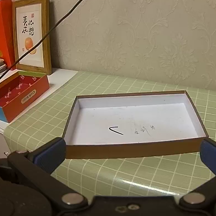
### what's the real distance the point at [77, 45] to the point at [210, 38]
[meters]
About 0.529 meters.

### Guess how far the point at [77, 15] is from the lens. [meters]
Depth: 0.759 meters.

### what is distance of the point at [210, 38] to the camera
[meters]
Maybe 0.574 meters.

